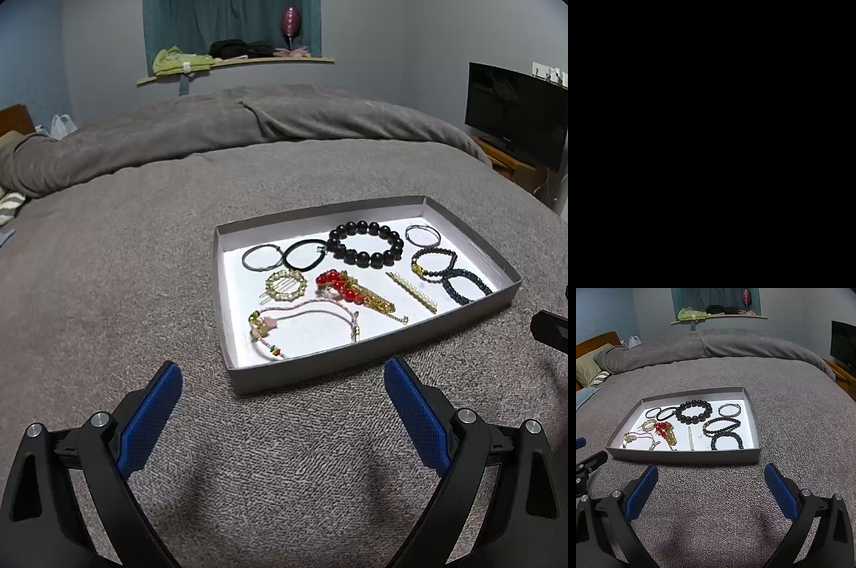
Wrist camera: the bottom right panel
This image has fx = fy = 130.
### How much distance separates the camera from the pearl hair clip at [691, 438]?
24.8 cm

### Check whether the distance from the camera to pixel [806, 364] exceeds 20 cm. True or false?
true

### what depth is pixel [730, 464] at
19.7 cm

### how far away is pixel [739, 450] from the camera in this shot
17.4 cm

### Which is at a greater distance from the camera, pixel [667, 497] or pixel [630, 431]?
pixel [630, 431]

